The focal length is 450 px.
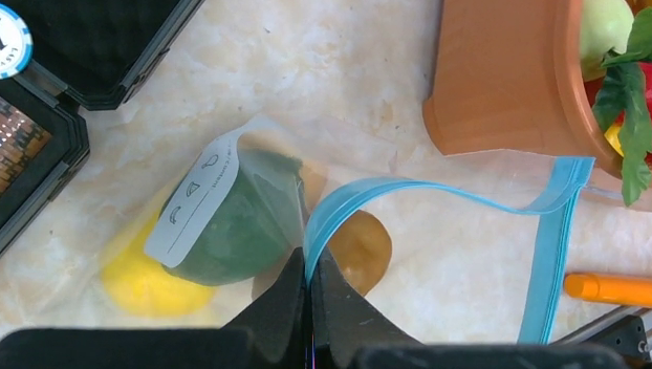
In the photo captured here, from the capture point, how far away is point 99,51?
262 mm

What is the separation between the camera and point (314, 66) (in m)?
0.383

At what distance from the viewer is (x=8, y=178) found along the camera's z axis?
0.783 ft

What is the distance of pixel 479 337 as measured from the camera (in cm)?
44.6

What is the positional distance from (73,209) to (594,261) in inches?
20.98

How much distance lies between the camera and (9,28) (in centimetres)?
23.6

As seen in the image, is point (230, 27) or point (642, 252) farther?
point (642, 252)

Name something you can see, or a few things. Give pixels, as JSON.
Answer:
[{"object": "teal zipper", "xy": [550, 250]}]

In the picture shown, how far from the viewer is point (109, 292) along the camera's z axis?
0.301m

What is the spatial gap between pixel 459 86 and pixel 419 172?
0.290ft

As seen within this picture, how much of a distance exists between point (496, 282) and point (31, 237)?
0.407 m

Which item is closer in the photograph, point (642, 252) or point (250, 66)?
point (250, 66)

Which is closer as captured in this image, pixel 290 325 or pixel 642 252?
pixel 290 325

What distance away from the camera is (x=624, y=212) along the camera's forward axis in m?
0.550

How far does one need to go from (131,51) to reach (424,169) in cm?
27.0

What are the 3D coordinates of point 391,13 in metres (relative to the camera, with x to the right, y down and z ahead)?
(0.059, -0.156, 0.418)

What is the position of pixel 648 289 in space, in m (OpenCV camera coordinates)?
(0.364, 0.119, 0.514)

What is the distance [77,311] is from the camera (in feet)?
0.975
